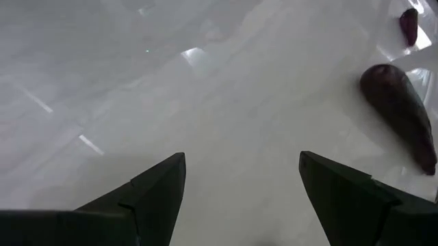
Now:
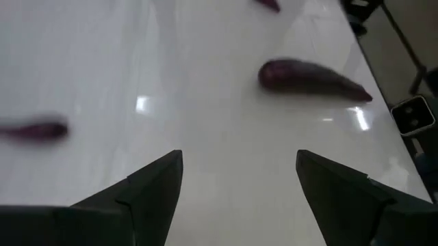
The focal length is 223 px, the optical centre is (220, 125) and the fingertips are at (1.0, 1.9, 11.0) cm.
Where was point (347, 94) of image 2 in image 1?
[417, 150]
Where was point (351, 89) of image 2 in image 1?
[428, 146]
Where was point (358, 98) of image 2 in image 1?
[422, 163]
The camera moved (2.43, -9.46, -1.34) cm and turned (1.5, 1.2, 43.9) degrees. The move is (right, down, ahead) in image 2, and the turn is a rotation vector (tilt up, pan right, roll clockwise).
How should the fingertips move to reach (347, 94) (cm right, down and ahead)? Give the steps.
In image 1: (417, 150)
Lens distortion: small
With the camera's turn undone = (417, 150) rotated by (-1.5, -1.2, -43.9) degrees = (374, 16)
Disparity in y = 16 - 94 = -78 px
Pixels from centre = 16 - 125 = -109 px
Depth = (focal length * move down - pixels from centre * move ahead) / disparity = (223 * (-9.46) - (-109) * (-1.34)) / (-78) = (-2109.58 - 146.06) / (-78) = -2255.64 / (-78) = 28.9 cm
Right of the camera: about 16.6 cm
Down from the camera: about -4.0 cm
Offset = (right, down, depth) - fingertips = (16.6, -4.0, 28.9) - (1.0, 1.9, 11.0) = (15.6, -5.9, 17.9) cm
Between the fingers? no
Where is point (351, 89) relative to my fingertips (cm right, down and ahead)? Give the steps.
In image 1: (428, 146)
Lens distortion: small
With the camera's turn undone = (428, 146) rotated by (-1.5, -1.2, -43.9) degrees = (378, 6)
Disparity in y = 6 - 89 = -83 px
Pixels from centre = 6 - 125 = -119 px
Depth = (focal length * move down - pixels from centre * move ahead) / disparity = (223 * (-9.46) - (-119) * (-1.34)) / (-83) = (-2109.58 - 159.46) / (-83) = -2269.04 / (-83) = 27.3 cm
Right of the camera: about 16.2 cm
Down from the camera: about -4.5 cm
Offset = (right, down, depth) - fingertips = (16.2, -4.5, 27.3) - (1.0, 1.9, 11.0) = (15.2, -6.4, 16.3) cm
Between the fingers? no
